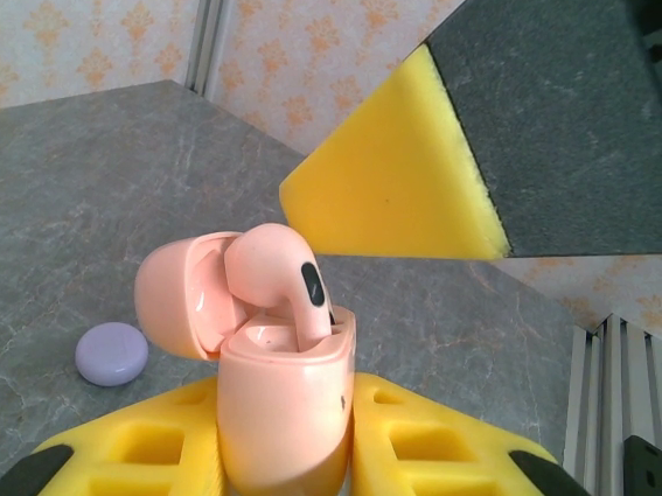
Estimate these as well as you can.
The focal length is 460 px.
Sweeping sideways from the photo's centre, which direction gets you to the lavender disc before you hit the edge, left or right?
Left
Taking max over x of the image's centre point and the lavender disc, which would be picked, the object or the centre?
The centre
